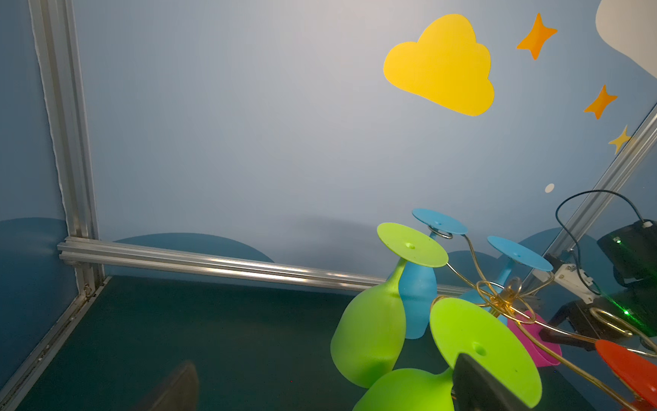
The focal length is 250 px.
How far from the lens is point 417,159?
56.4 centimetres

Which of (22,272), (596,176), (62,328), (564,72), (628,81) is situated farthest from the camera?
(596,176)

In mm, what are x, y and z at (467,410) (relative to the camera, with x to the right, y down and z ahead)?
(45, 62, 79)

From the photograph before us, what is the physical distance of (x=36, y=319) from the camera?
0.38 meters

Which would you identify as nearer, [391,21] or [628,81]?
[391,21]

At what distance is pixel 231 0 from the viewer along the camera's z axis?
1.277 feet

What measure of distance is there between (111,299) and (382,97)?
62.2 centimetres

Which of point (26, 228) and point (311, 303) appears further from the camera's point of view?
point (311, 303)

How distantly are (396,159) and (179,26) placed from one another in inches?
16.94

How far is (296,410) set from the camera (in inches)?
15.64

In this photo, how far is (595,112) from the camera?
60.9 cm

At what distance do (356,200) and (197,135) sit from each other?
335mm

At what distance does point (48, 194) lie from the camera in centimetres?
40.0

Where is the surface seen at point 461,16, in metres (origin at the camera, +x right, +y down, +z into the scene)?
(0.227, -0.300, 0.466)

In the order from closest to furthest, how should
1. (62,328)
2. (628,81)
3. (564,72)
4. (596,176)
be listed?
1. (62,328)
2. (564,72)
3. (628,81)
4. (596,176)

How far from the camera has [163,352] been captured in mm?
411

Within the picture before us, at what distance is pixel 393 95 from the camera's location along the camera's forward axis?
1.628 feet

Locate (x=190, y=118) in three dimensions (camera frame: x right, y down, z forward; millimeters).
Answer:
(-235, -135, 437)

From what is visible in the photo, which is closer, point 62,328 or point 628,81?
point 62,328

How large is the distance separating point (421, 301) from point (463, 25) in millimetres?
447

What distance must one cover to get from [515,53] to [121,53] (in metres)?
0.68

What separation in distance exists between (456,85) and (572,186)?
1.538 feet

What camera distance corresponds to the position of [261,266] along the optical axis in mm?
550
